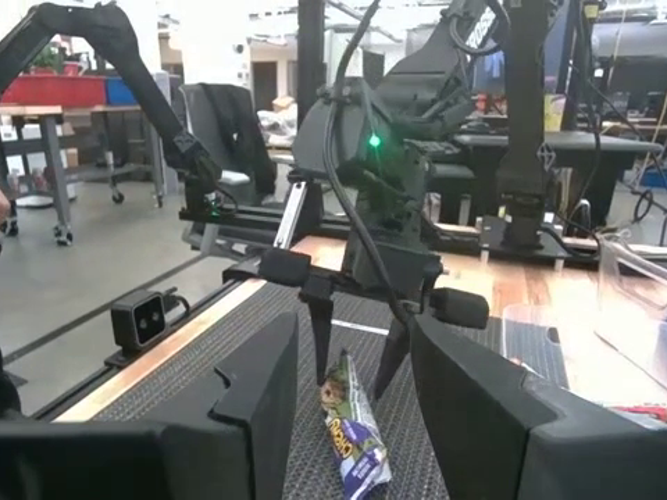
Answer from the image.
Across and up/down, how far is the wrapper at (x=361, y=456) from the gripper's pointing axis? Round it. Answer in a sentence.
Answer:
It's 2 centimeters to the right and 17 centimeters down in the gripper's frame.
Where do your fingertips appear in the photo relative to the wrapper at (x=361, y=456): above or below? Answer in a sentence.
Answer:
In the photo, the fingertips are above the wrapper at (x=361, y=456).
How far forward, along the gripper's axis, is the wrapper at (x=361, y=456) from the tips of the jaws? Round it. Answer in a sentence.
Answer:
The along-axis distance from the fingertips to the wrapper at (x=361, y=456) works out to 13 centimeters.
